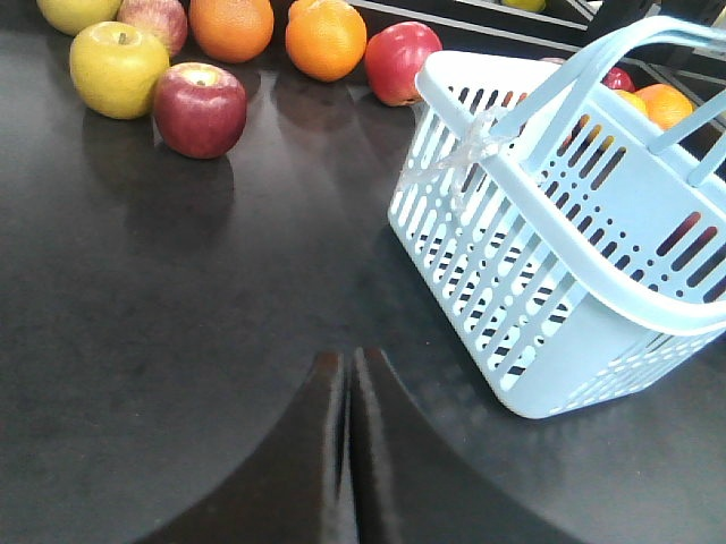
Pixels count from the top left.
Compare the depth of the surface at 439,261 and the surface at 601,309; which is closer to the camera? Answer in a sentence. From the camera's viewpoint, the closer of the surface at 439,261 and the surface at 601,309 is the surface at 601,309.
Which is farther out, the surface at 152,166 or the surface at 538,235? Answer in a sentence. Seen from the camera, of the surface at 152,166 and the surface at 538,235 the further one is the surface at 152,166.
Can you tell how far the surface at 649,122 is from the camera (centimetres)? Answer in a sentence. Along the camera's viewing axis, the surface at 649,122 is 46.6 cm out.
Along the viewing direction, how far away is the surface at 509,244 (centimetres)? Answer in a sentence. The surface at 509,244 is at a depth of 35.9 cm.
Quick one: depth of the surface at 270,400 (centimetres)? Answer in a sentence. The distance from the camera to the surface at 270,400 is 35.3 cm.
Please give distance of the surface at 152,166 from the surface at 601,309. Report lengths in centimetres. Answer in a sentence. The real-world distance between the surface at 152,166 and the surface at 601,309 is approximately 36.9 cm.
